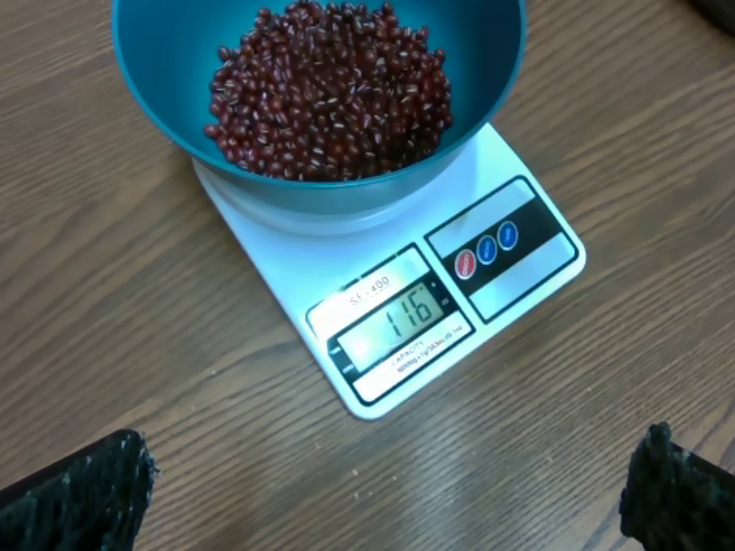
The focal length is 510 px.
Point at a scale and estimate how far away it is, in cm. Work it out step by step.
Pixel: (400, 280)
Opposite edges: (278, 297), (507, 144)
Size in pixels = √((507 - 278)² + (297 - 144)²) = 275 px
Real size ≈ 15.0 cm
Distance from the camera = focal length · real size / size in pixels = 510 · 15.0 / 275 = 27.8 cm
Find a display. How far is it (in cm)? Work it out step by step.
Pixel: (386, 329)
Opposite edges: (347, 356), (434, 297)
Size in pixels = √((434 - 347)² + (356 - 297)²) = 105 px
Real size ≈ 5.2 cm
Distance from the camera = focal length · real size / size in pixels = 510 · 5.2 / 105 = 25.3 cm
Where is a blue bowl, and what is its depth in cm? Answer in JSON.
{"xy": [168, 31], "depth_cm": 22.6}
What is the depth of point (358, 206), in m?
0.211
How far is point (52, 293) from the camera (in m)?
0.265
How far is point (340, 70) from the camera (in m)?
0.247
